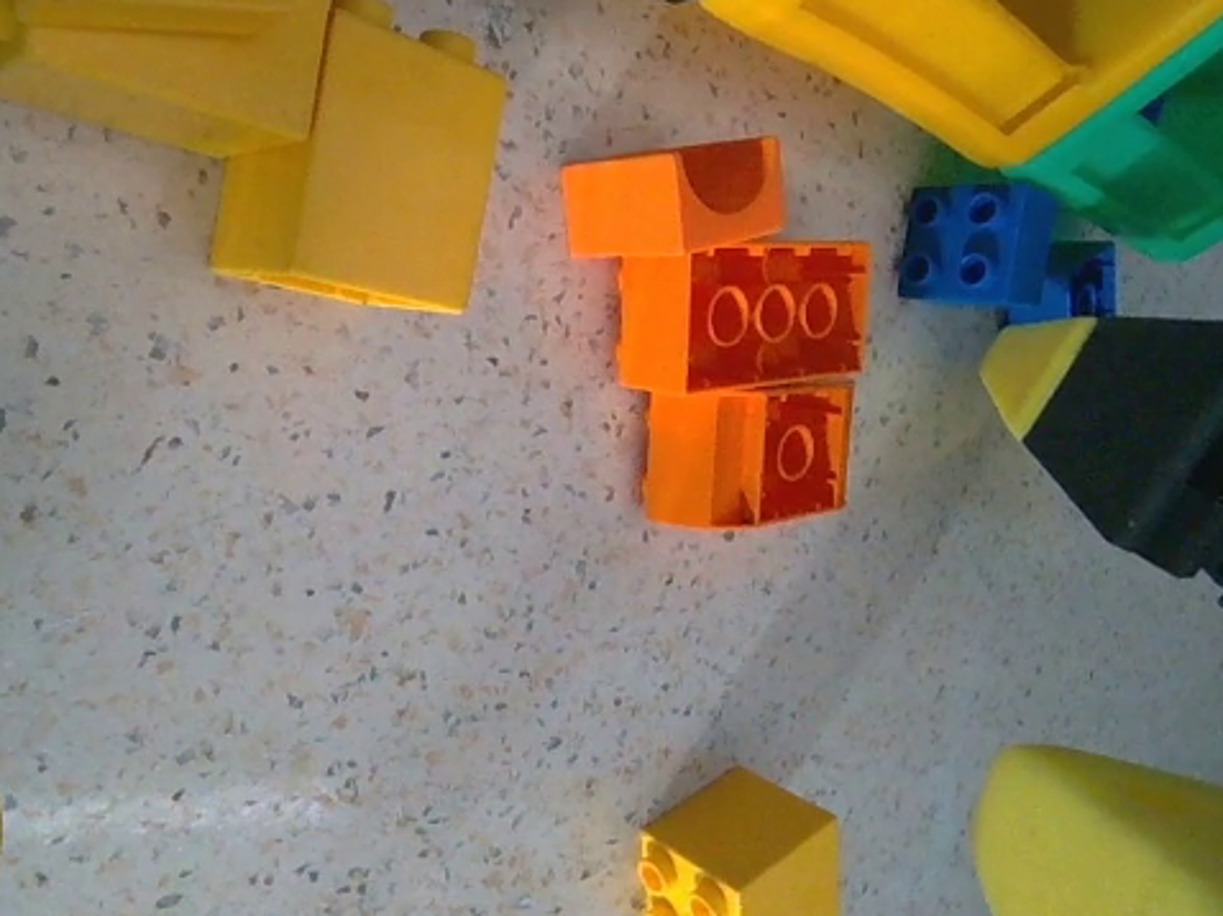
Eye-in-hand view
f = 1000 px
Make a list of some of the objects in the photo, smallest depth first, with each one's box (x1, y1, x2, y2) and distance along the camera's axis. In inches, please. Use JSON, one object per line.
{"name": "orange toy block", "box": [560, 138, 785, 258], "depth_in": 7.3}
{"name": "orange toy block", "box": [617, 243, 870, 394], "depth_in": 8.6}
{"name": "orange toy block", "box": [642, 384, 852, 530], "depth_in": 8.7}
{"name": "blue toy block", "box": [898, 184, 1059, 307], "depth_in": 10.4}

